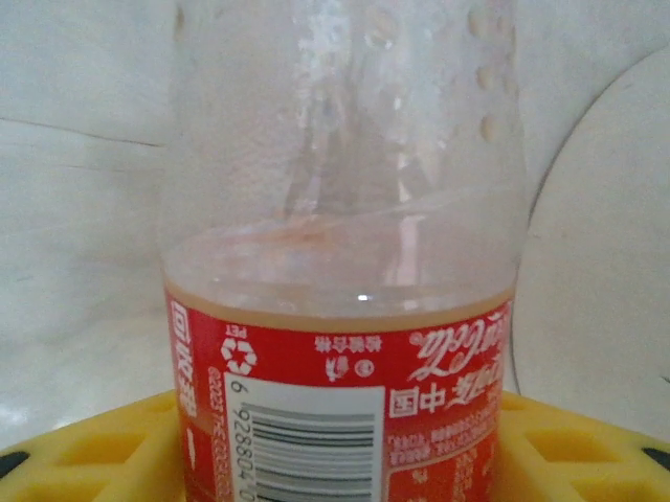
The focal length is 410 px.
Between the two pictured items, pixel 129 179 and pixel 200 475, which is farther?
pixel 129 179

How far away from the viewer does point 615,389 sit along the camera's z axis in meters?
0.128

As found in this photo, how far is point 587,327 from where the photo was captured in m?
0.134

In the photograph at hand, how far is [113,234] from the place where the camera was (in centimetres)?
10.9

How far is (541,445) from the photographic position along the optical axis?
0.225ft

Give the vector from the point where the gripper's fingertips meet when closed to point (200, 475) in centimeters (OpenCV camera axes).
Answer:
(-2.0, -0.2, -3.2)

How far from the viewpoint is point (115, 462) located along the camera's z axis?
0.209ft

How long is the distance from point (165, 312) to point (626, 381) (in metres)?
0.139

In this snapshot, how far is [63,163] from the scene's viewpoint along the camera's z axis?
0.102m

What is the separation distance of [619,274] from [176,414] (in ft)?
0.425

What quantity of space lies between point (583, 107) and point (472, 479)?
0.156 meters

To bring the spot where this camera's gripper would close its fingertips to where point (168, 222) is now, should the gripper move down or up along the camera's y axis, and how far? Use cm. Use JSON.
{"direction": "up", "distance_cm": 4.3}

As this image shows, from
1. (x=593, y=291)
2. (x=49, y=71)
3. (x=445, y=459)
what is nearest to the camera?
(x=445, y=459)

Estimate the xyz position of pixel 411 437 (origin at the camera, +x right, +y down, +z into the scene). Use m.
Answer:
(0.010, 0.023, 0.051)

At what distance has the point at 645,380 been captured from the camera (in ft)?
0.387

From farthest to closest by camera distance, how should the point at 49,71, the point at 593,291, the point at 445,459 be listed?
the point at 593,291, the point at 49,71, the point at 445,459

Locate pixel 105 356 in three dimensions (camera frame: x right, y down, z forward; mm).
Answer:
(-62, 29, 113)

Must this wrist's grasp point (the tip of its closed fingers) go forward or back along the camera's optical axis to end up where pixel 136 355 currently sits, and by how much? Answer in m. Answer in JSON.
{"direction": "forward", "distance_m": 0.024}

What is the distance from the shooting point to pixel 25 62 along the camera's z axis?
0.095 meters

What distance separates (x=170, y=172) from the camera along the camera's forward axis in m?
0.109

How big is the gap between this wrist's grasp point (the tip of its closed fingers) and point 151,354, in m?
0.058

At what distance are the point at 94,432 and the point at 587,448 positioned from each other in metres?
0.084

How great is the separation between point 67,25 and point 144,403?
0.293ft

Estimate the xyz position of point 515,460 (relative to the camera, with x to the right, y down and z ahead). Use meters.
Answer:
(0.029, 0.032, 0.063)

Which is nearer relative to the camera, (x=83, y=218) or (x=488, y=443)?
(x=488, y=443)

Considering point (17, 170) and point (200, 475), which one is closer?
point (200, 475)

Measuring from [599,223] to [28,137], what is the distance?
6.55 inches
